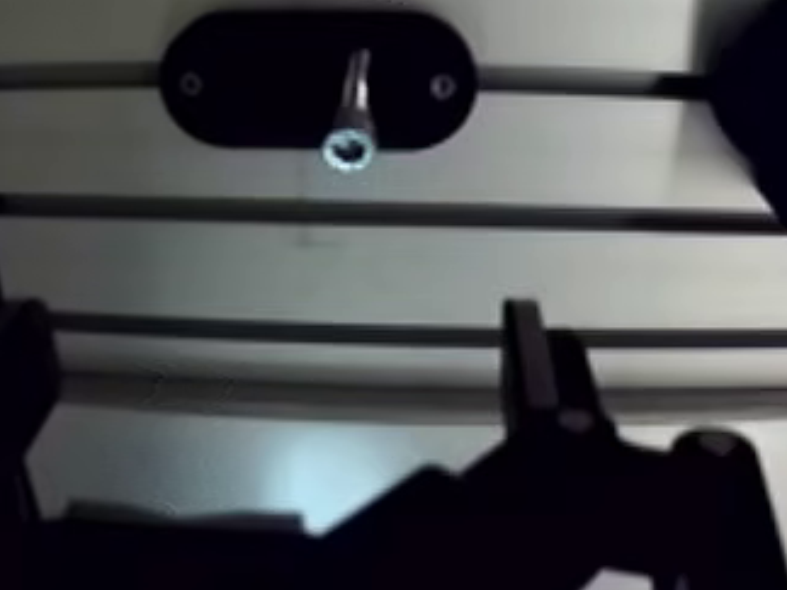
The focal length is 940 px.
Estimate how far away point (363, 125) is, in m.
0.258
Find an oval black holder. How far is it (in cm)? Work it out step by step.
Location: (258, 66)
Endpoints: (161, 80), (477, 80)
Size in pixels = 477 - 161 = 316 px
Actual size ≈ 10.4 cm
Depth = focal length × actual size / size in pixels = 940 × 10.4 / 316 = 30.9 cm
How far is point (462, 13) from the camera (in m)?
0.299
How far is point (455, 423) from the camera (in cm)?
34.9
